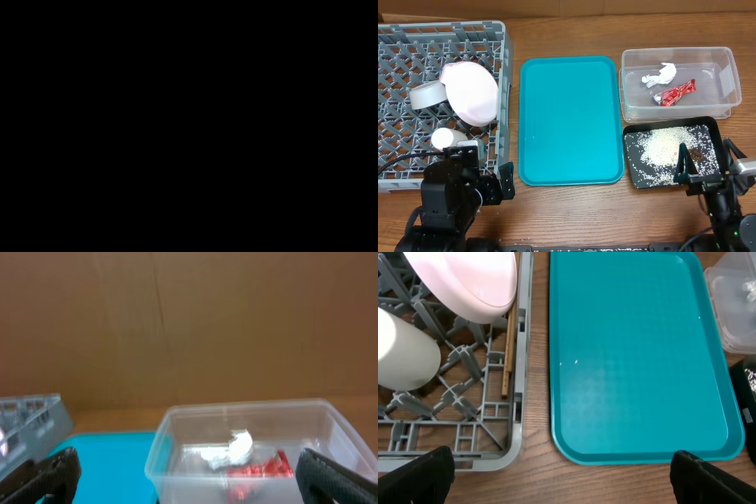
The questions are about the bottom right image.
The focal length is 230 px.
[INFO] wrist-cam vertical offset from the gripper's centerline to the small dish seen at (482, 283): 5.7cm up
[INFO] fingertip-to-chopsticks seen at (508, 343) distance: 24.6cm
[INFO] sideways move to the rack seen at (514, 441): 4.4cm left
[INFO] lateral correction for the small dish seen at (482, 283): 8.8cm left
